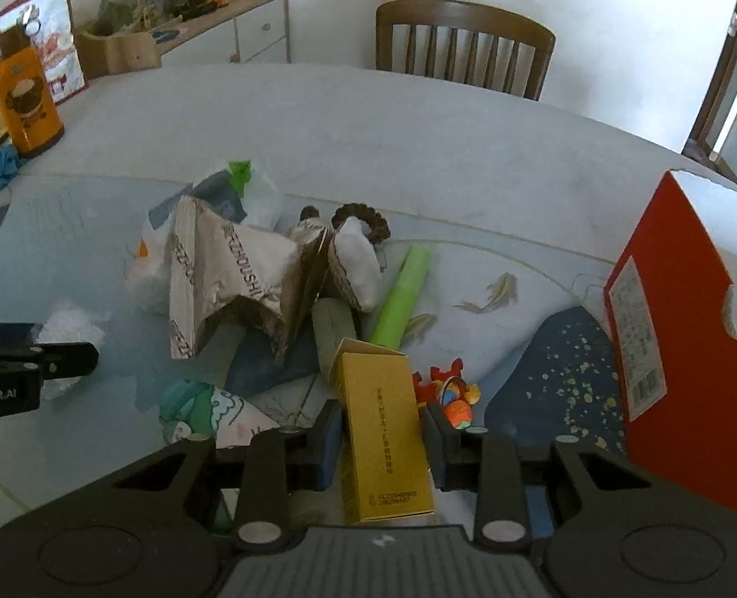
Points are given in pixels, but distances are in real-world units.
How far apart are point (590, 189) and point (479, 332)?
0.731 feet

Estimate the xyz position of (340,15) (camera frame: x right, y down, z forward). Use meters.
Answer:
(-0.087, -0.826, 1.006)

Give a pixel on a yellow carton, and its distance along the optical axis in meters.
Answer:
(383, 440), 0.137 meters

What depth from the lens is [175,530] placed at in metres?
0.05

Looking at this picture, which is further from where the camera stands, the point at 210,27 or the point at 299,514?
the point at 210,27

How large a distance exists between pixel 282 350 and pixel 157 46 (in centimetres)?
68.7

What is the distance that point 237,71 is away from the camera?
0.53m

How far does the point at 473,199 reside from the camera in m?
0.33

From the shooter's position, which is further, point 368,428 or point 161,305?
point 161,305

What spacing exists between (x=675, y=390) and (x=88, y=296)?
1.234ft

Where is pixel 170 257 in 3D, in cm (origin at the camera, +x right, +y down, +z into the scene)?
(-11.4, -2.5, 22.1)

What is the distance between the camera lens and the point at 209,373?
224mm

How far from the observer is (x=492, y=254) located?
11.37 inches

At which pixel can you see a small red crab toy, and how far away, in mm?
(451,390), 202 mm

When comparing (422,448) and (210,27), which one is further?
(210,27)

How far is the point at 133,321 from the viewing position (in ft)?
0.81

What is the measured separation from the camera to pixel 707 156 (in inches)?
81.40

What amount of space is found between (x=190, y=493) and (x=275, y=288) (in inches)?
5.90

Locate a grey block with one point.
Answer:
[335, 330]

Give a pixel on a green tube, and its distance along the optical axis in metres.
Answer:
(403, 296), 0.243 metres

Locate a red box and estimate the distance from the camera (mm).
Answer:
(685,341), 159 mm

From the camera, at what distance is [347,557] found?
50 mm

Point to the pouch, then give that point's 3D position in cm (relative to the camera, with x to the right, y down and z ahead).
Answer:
[230, 285], at (-6.8, -0.7, 19.9)
